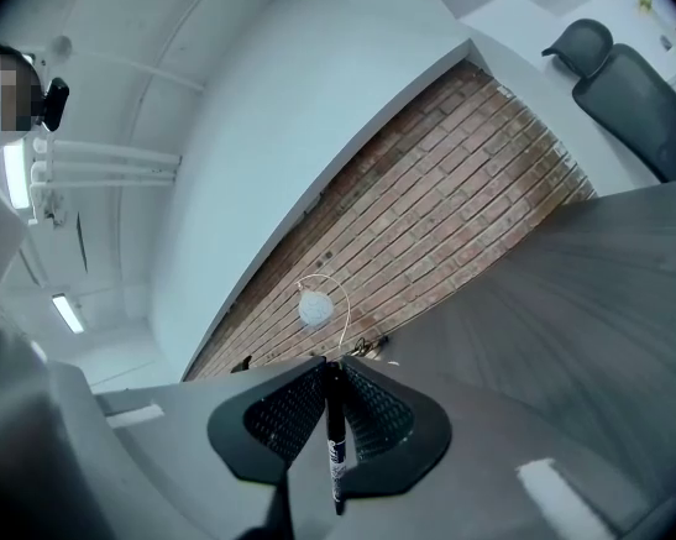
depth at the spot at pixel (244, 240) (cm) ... 91.3
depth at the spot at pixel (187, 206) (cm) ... 119.7
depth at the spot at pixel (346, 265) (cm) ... 82.2
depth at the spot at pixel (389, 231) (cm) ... 71.5
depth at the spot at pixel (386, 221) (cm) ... 71.5
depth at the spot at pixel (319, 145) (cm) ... 64.3
